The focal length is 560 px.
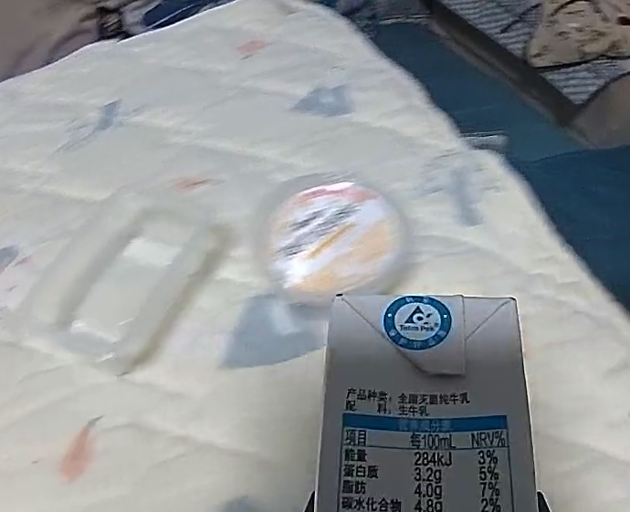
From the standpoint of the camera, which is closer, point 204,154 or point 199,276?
point 199,276

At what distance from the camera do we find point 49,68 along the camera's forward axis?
0.42 m

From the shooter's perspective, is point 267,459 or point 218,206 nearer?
point 267,459

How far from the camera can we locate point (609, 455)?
0.643 ft

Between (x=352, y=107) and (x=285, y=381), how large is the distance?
0.698 feet

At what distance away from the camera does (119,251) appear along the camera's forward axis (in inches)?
10.60

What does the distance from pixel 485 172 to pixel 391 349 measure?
0.23 meters

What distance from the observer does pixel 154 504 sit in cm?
18.3

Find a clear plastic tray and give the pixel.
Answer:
(137, 285)

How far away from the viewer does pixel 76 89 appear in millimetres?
387

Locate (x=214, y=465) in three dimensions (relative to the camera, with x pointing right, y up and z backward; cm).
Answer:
(-3.9, -7.5, -19.4)

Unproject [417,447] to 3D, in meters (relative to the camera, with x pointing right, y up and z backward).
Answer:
(0.019, -0.035, -0.099)

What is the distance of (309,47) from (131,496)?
1.166ft

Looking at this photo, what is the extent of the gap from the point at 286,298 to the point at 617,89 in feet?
2.76

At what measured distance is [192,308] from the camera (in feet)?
0.80

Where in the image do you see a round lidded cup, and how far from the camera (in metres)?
[333, 235], 0.242 metres

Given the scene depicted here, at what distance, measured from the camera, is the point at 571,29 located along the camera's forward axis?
0.85 metres

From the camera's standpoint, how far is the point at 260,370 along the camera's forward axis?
223 mm

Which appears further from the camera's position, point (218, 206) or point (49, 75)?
point (49, 75)
